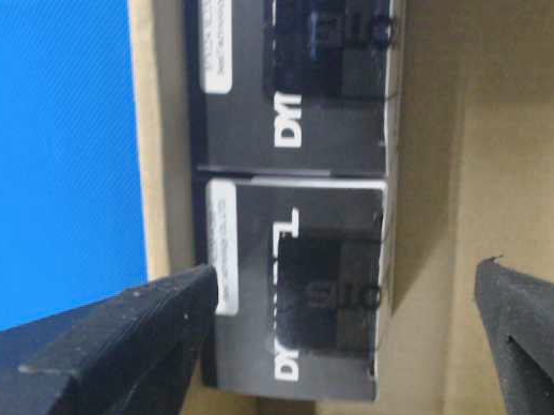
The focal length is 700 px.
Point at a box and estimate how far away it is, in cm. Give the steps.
Location: (298, 248)
Opposite edges: (289, 397), (294, 179)
Size in the image = sqrt((294 - 289)^2 + (397 - 179)^2) = 218 px
Actual size ≈ 5.9 cm
Distance = focal length * actual size / size in the image = 700 * 5.9 / 218 = 18.9 cm
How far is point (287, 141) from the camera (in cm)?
16.6
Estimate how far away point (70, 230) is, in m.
0.240
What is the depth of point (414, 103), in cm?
21.1
